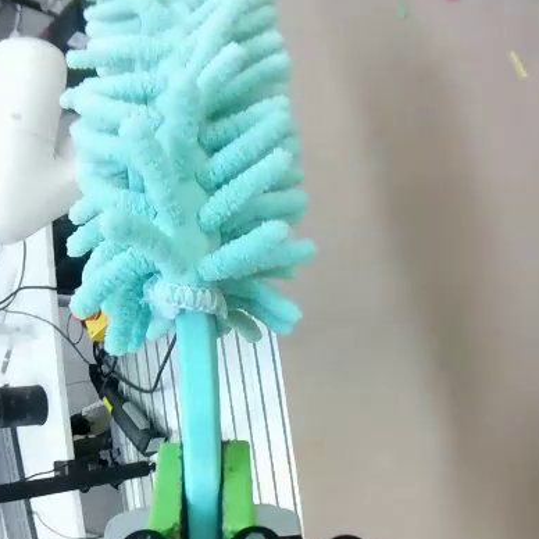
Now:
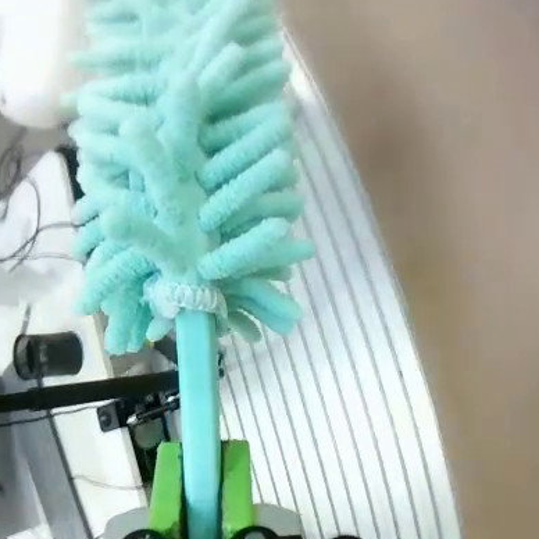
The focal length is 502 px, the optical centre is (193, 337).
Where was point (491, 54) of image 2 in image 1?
[441, 238]
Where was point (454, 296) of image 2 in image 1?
[343, 482]
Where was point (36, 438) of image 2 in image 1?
[5, 471]
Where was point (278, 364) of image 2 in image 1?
hidden
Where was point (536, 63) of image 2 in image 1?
[489, 259]
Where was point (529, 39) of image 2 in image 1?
[490, 228]
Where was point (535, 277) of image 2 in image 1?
[421, 488]
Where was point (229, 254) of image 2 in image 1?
moved
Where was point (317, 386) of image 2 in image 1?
hidden
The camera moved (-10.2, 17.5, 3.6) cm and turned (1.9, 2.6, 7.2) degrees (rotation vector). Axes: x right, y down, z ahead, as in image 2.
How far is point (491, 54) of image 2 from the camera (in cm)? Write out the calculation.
Same point in image 1: (441, 238)
Lens distortion: too large to triangulate
Estimated depth ~ 37.0 cm
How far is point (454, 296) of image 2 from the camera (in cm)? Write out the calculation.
Same point in image 1: (343, 482)
Lens distortion: too large to triangulate
Estimated depth ~ 42.4 cm
